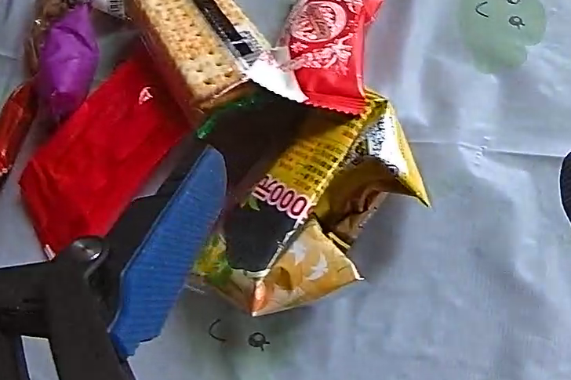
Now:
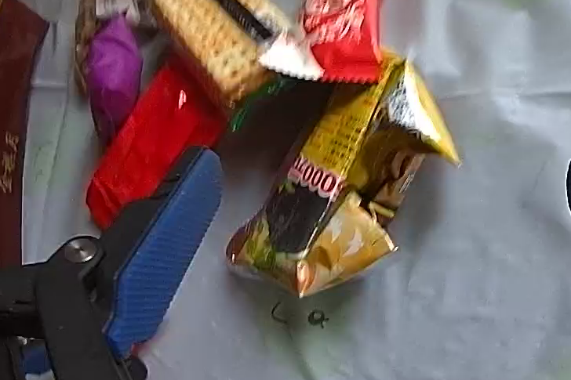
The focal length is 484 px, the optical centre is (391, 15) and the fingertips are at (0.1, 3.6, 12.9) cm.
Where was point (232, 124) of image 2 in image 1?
[198, 132]
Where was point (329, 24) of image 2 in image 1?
[315, 52]
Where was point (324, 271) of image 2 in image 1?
[283, 292]
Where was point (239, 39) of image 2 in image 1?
[216, 49]
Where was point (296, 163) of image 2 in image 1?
[263, 182]
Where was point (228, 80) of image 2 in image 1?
[202, 87]
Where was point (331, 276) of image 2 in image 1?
[289, 298]
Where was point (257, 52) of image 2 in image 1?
[235, 65]
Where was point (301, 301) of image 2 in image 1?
[247, 321]
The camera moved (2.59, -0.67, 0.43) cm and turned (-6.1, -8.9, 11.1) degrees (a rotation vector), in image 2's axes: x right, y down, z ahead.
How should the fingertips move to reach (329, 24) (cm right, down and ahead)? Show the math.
Same point in image 1: (315, 52)
Lens distortion: small
Without the rotation = (315, 52) rotated by (6.1, 8.9, -11.1) degrees = (394, 7)
Shift in x = 394 - 329 = 65 px
Pixels from centre = 394 - 391 = 3 px
Depth = (focal length * move right - pixels from centre * move ahead) / shift = (484 * 2.59 - 3 * 0.43) / 65 = (1253.56 - 1.29) / 65 = 1252.27 / 65 = 19.3 cm
Right of the camera = (x - centre x) * depth / focal length = (329 - 391) * 19.3 / 484 = -2.5 cm
Down from the camera = (y - centre y) * depth / focal length = (24 - 15) * 19.3 / 484 = 0.4 cm
From the fingertips = (right, down, depth) - fingertips = (-2.5, 0.4, 19.3) - (0.1, 3.6, 12.9) = (-2.6, -3.2, 6.4) cm
Would the fingertips close on that exact spot? no
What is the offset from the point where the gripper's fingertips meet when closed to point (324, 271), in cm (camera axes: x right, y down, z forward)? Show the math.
Same point in image 1: (283, 292)
Lens distortion: significant, but it mostly cancels in the depth
Without the rotation = (283, 292) rotated by (6.1, 8.9, -11.1) degrees = (410, 232)
Shift in x = 410 - 324 = 86 px
Pixels from centre = 410 - 391 = 19 px
Depth = (focal length * move right - pixels from centre * move ahead) / shift = (484 * 2.59 - 19 * 0.43) / 86 = (1253.56 - 8.17) / 86 = 1245.39 / 86 = 14.5 cm
Right of the camera ~ -2.2 cm
Down from the camera ~ 8.6 cm
From the fingertips = (right, down, depth) - fingertips = (-2.2, 8.6, 14.5) - (0.1, 3.6, 12.9) = (-2.3, 5.0, 1.6) cm
Would the fingertips close on that exact spot? no
